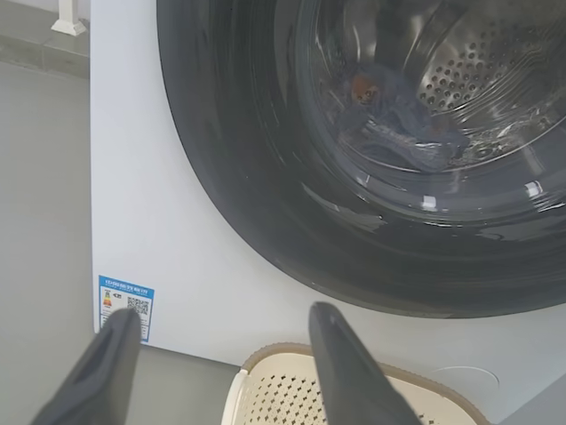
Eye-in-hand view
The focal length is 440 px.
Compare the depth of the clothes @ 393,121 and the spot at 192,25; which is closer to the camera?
The spot at 192,25.

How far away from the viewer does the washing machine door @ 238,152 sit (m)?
0.354 m.

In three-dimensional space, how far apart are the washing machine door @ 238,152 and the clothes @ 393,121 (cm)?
22.3 cm.

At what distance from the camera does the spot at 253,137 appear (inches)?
13.8 in.

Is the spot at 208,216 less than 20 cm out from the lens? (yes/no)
No.

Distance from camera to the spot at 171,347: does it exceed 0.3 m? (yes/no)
Yes.

